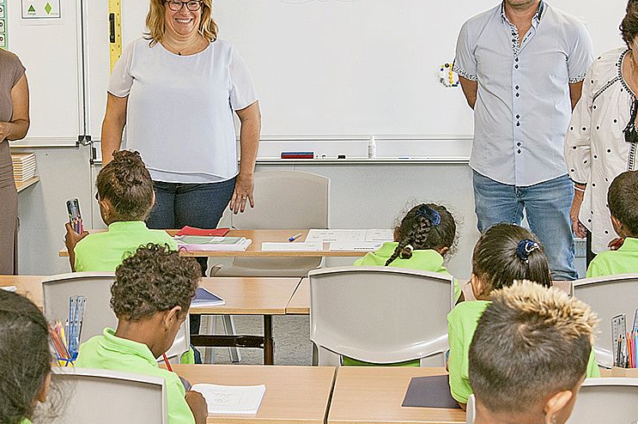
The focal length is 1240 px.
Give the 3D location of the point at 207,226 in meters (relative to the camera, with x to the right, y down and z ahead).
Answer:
(-0.47, 0.06, 5.21)

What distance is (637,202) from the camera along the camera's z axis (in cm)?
381

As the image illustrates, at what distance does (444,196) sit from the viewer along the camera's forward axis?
7025mm

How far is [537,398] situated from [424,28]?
16.7 ft

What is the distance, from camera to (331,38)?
686cm

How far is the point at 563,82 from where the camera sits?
4.97 m

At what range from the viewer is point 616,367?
3.39m

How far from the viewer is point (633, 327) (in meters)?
3.40

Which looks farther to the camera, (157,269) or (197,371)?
(197,371)

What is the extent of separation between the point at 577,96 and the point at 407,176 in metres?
2.03

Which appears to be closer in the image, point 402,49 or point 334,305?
point 334,305

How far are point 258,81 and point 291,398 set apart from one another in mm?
4030

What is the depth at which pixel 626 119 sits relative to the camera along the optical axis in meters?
4.38

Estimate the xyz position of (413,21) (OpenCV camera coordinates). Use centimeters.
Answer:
(51, -103, 682)

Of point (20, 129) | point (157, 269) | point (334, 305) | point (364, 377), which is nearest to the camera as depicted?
point (157, 269)

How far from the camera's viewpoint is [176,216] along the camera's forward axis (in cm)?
519

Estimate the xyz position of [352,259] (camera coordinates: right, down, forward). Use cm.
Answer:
(17, 25, 657)

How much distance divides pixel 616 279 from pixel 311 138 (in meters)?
3.44

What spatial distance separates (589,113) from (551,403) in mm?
2748

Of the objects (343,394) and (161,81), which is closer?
(343,394)

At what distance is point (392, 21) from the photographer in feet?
22.4

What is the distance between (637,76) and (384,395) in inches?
72.4

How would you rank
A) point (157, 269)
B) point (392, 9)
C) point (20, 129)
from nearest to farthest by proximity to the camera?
point (157, 269) < point (20, 129) < point (392, 9)
